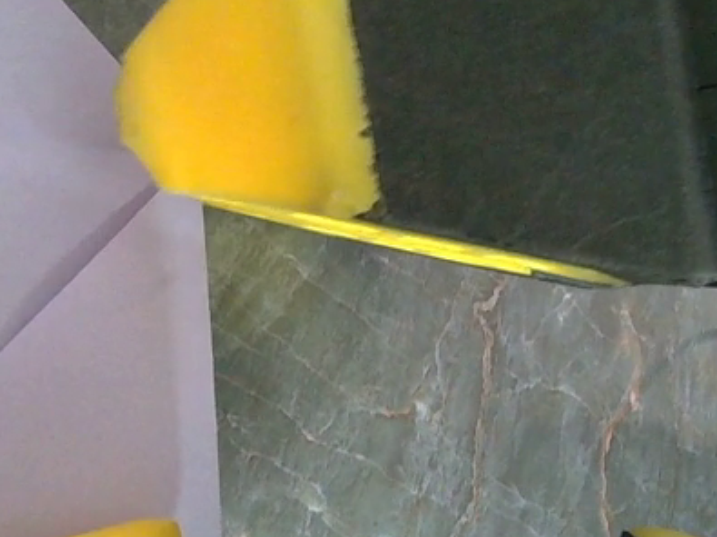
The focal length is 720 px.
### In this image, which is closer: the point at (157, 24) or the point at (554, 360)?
The point at (157, 24) is closest.

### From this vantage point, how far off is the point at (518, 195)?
Looks like 6.6 cm.

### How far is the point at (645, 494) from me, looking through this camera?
The camera is 22.0 cm from the point at (645, 494).

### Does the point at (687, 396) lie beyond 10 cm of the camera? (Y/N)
Y

